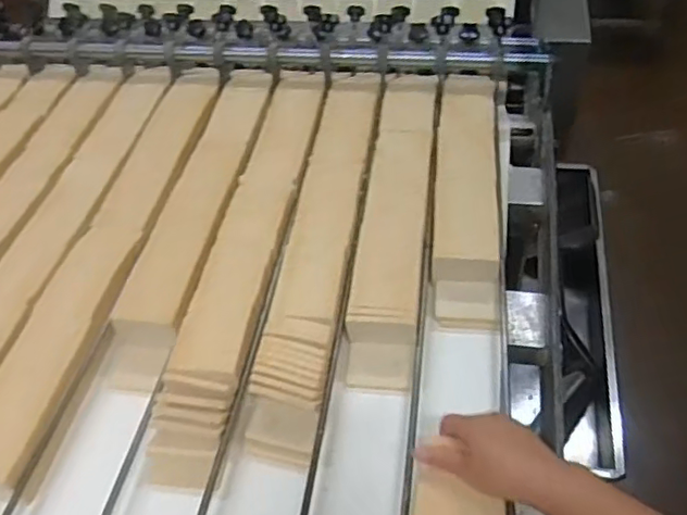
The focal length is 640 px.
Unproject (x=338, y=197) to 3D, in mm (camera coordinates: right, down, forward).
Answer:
(-6, -79, 835)

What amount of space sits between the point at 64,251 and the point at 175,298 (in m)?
0.172

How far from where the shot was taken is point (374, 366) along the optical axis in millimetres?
692

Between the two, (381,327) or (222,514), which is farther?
(381,327)

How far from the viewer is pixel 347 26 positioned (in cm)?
120.3

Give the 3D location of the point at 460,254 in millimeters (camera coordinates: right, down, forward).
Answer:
(137, -3, 751)

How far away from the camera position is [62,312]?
2.440ft

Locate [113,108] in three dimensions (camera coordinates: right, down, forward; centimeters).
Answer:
(-36.4, -23.7, 101.1)

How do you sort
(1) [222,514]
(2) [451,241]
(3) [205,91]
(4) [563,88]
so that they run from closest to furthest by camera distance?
(1) [222,514], (2) [451,241], (3) [205,91], (4) [563,88]

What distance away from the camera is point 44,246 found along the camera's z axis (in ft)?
2.684

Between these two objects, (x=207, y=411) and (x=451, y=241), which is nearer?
(x=207, y=411)

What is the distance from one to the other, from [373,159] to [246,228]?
0.205 meters

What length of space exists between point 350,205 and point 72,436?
41.9 centimetres

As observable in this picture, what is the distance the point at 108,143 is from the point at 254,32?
40.5 cm

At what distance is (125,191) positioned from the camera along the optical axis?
0.868 meters

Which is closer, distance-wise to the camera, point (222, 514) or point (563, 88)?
point (222, 514)

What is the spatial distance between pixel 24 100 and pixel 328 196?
0.583 metres

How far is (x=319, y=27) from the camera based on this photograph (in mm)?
1204

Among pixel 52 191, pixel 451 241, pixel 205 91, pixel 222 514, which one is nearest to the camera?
pixel 222 514

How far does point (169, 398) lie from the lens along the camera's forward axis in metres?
0.661

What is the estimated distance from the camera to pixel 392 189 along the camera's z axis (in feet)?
2.727

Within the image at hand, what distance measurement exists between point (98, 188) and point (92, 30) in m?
0.547

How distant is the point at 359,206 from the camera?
818 millimetres
